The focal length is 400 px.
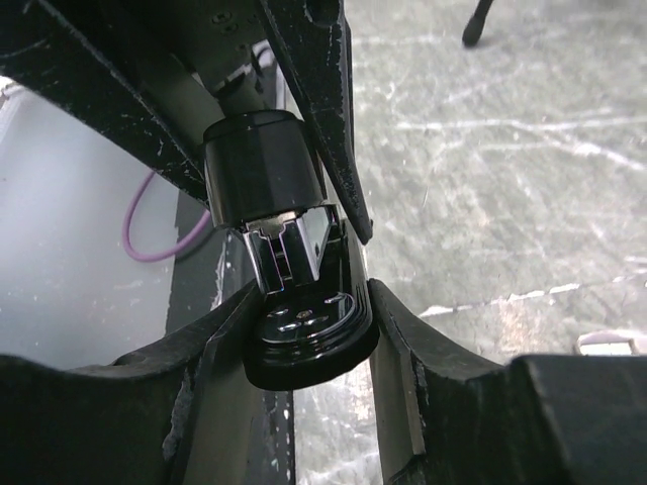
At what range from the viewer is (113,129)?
9.4cm

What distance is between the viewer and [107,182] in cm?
49.4

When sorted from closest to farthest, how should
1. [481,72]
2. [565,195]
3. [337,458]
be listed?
1. [337,458]
2. [565,195]
3. [481,72]

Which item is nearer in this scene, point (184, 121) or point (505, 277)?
point (184, 121)

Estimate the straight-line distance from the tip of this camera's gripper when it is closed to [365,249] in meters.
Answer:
0.19

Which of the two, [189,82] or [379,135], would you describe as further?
[379,135]

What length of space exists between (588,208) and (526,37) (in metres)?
0.21

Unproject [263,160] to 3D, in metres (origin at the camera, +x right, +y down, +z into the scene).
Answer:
(-0.016, -0.019, 0.094)

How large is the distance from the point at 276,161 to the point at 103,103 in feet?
0.13

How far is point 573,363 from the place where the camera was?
0.04m

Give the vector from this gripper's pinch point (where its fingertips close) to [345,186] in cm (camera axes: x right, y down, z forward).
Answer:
(1.0, -3.5, -3.1)

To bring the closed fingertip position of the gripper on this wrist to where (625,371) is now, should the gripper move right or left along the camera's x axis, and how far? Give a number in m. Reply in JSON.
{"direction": "right", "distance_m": 0.032}

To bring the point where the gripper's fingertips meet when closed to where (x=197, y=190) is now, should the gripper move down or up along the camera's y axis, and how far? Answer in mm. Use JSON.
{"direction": "up", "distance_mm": 33}

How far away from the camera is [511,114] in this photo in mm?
361

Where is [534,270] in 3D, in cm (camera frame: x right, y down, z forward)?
(14.8, 2.2, 28.7)

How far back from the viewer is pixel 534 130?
0.34 m

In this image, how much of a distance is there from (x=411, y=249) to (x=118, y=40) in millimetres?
274

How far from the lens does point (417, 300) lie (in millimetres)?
304

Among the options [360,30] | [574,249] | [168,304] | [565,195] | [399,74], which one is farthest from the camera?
[360,30]

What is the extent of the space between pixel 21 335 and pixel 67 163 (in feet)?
0.82

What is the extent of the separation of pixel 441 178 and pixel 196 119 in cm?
27.8

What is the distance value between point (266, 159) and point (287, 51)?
2.5 centimetres

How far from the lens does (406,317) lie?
0.11m

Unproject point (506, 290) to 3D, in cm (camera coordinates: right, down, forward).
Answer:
(12.7, 3.6, 28.6)

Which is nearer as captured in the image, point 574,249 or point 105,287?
point 574,249

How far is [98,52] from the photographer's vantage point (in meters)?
0.08

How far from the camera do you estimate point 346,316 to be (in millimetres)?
102
